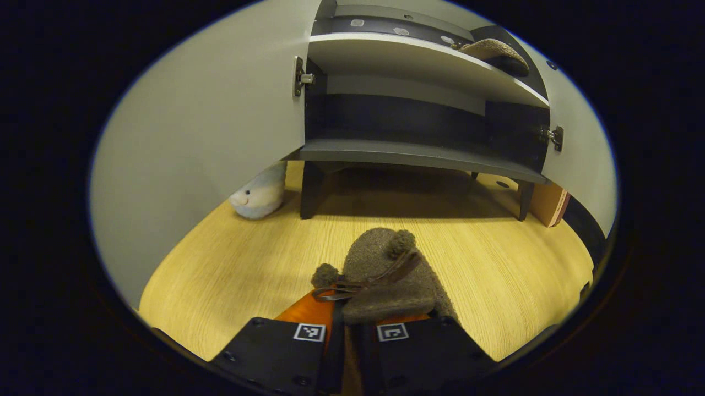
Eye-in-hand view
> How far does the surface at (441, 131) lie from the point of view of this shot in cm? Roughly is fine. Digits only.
43
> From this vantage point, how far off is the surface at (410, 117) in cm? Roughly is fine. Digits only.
42
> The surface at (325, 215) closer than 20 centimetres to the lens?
nope
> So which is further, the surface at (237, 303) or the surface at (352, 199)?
surface at (352, 199)
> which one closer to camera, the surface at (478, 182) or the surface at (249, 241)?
surface at (249, 241)
